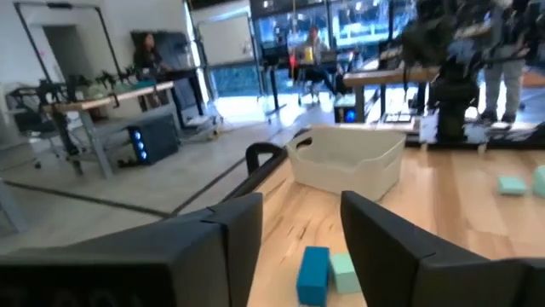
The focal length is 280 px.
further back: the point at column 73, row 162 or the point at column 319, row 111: the point at column 319, row 111
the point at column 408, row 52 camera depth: 0.46 m
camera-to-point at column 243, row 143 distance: 3.64 m
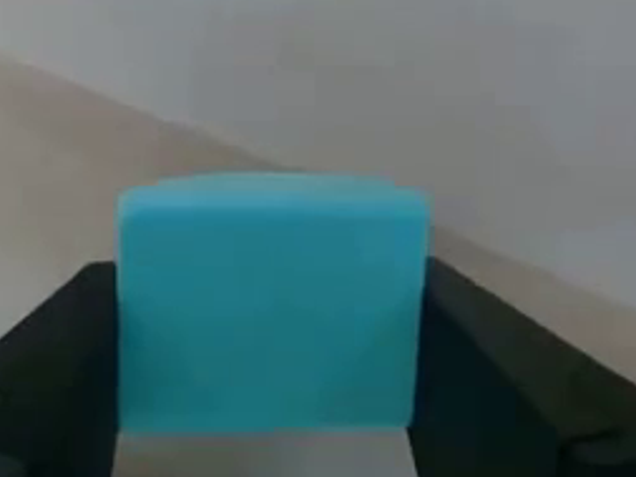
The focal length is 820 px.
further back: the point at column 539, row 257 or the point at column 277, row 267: the point at column 539, row 257
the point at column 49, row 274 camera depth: 0.12 m
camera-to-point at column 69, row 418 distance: 0.08 m
